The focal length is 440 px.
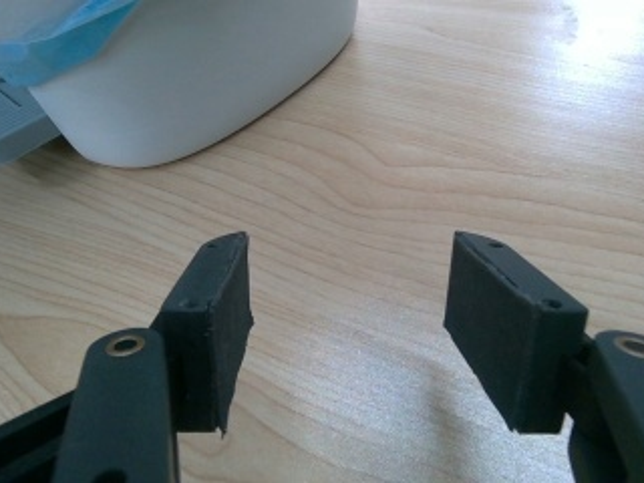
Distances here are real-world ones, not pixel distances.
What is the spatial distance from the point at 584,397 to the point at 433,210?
103 mm

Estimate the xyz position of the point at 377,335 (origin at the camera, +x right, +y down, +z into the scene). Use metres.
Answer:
(0.017, 0.029, 0.136)

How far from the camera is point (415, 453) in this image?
0.12 m

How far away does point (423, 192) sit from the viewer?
0.556 ft

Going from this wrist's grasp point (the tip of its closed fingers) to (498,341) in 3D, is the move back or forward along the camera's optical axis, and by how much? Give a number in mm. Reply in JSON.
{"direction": "back", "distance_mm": 31}

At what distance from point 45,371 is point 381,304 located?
111mm

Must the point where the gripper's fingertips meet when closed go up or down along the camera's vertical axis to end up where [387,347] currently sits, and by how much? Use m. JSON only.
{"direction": "down", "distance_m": 0.026}

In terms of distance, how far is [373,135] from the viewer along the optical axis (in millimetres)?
192

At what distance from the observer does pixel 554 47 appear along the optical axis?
218mm

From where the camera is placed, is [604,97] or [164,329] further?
[604,97]

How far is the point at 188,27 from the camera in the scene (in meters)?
0.15

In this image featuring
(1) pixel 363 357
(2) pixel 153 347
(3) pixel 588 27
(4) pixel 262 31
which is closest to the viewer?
(2) pixel 153 347

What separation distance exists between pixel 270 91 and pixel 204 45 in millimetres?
43

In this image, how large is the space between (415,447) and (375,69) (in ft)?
0.58

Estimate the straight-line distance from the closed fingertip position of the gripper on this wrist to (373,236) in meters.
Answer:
0.05

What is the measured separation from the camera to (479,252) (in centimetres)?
9.0

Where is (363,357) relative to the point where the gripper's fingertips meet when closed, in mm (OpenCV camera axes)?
(6, 29, 20)

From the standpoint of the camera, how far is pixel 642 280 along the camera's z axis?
0.455ft

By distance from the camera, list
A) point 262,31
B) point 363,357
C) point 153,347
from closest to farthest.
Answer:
1. point 153,347
2. point 363,357
3. point 262,31

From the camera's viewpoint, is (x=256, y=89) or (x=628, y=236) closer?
(x=628, y=236)

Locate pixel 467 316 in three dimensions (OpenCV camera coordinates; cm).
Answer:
(3.1, 1.6, 9.3)

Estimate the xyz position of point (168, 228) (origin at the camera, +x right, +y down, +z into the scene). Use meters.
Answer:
(-0.061, -0.005, 0.172)

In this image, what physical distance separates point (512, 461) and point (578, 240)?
3.08 inches

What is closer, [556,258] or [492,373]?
[492,373]

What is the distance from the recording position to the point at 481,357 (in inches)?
3.45

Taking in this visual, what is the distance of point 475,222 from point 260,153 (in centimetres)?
9.5

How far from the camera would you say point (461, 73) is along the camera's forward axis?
213 mm
